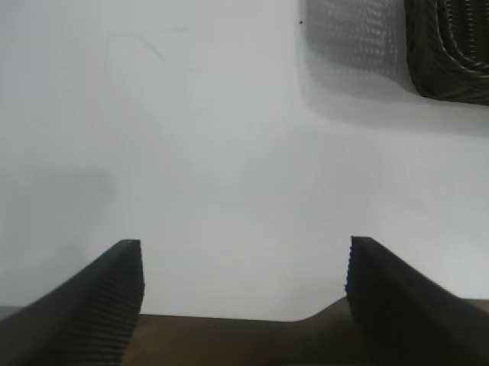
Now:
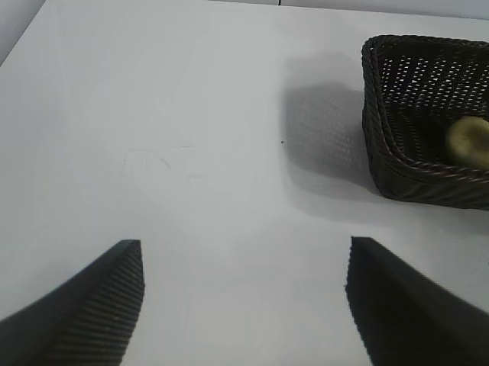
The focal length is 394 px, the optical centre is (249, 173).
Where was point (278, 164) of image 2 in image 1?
[295, 53]
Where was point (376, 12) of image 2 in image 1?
out of view
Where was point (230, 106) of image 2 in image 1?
out of view
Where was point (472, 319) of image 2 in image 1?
on the gripper
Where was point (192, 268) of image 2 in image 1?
[196, 186]
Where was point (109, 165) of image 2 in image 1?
[88, 56]
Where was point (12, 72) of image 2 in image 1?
out of view
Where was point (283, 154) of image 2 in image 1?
[301, 39]
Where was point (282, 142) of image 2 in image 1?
[300, 22]
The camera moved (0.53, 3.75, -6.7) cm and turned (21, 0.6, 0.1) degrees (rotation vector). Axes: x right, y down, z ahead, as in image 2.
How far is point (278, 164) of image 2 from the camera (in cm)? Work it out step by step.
In image 1: (295, 53)
Lens distortion: small
Without the rotation = (295, 53) rotated by (-21, -0.6, -0.1) degrees = (289, 201)
Disparity in y = 201 - 164 = 37 px
Pixels from centre = 201 - 173 = 28 px
Depth = (focal length · move down - pixels from centre · move ahead) / disparity = (394 · 3.75 - 28 · (-6.7)) / 37 = (1477.5 - (-187.6)) / 37 = 1665.1 / 37 = 45.0 cm
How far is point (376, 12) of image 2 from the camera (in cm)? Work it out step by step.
In image 1: out of view, so can't triangulate
Estimated depth ≈ 66.5 cm
